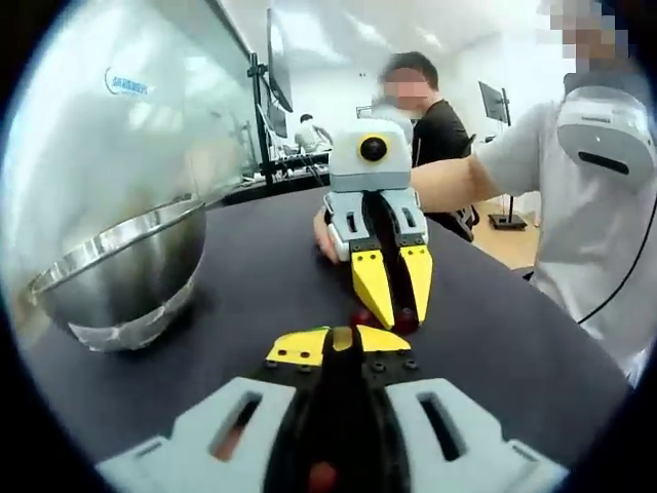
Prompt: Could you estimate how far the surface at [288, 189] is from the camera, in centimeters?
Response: 112cm.

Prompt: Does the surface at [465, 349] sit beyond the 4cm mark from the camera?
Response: yes

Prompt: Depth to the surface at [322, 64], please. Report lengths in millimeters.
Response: Roughly 2755mm from the viewpoint.

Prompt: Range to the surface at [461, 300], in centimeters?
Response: Maybe 14cm.

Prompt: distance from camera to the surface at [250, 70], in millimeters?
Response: Roughly 762mm.

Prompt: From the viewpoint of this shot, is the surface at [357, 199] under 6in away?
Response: no

